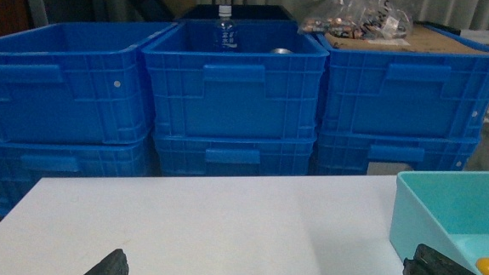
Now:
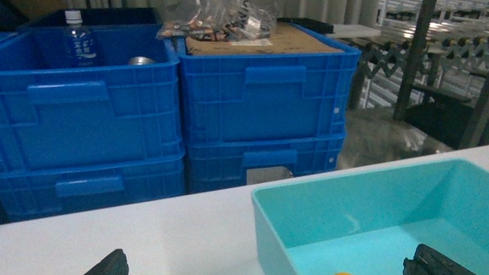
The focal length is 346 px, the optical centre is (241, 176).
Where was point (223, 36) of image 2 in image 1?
[360, 34]
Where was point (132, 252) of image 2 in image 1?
[273, 214]
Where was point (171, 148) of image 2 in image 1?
[306, 132]
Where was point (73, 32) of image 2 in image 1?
[222, 24]
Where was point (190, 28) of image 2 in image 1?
[329, 25]
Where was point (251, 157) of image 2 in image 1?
[377, 150]
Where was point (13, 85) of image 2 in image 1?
[192, 63]
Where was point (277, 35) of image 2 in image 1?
[413, 36]
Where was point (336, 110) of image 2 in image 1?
[474, 113]
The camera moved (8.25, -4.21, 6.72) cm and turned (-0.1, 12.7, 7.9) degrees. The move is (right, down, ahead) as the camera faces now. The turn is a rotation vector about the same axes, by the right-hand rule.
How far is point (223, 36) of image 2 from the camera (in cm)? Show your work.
In image 1: (360, 34)
Lens distortion: small
With the camera's turn undone = (360, 34) rotated by (0.1, -12.7, -7.9) degrees = (260, 30)
Parallax in x = 260 - 223 = 37 px
Pixels from centre = 260 - 241 = 19 px
Depth = (focal length × move right - pixels from centre × move ahead) / parallax = (346 × 8.25 - 19 × 6.72) / 37 = (2854.5 - 127.68) / 37 = 2726.82 / 37 = 73.7 cm
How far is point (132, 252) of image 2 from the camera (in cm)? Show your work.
In image 1: (273, 214)
Lens distortion: small
With the camera's turn undone = (273, 214) rotated by (0.1, -12.7, -7.9) degrees = (201, 214)
Parallax in x = 201 - 132 = 69 px
Pixels from centre = 201 - 241 = -40 px
Depth = (focal length × move right - pixels from centre × move ahead) / parallax = (346 × 8.25 - (-40) × 6.72) / 69 = (2854.5 - (-268.8)) / 69 = 3123.3 / 69 = 45.3 cm
